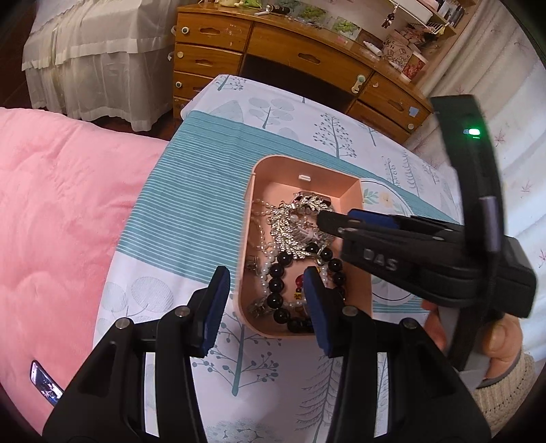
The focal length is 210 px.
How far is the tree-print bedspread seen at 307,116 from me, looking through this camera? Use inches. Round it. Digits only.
15
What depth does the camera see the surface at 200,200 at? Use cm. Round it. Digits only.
24
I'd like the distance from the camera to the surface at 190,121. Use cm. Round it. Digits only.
30
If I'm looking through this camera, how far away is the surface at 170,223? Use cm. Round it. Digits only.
22
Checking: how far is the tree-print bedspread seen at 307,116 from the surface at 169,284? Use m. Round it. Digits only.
0.39
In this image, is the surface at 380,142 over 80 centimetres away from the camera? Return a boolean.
False
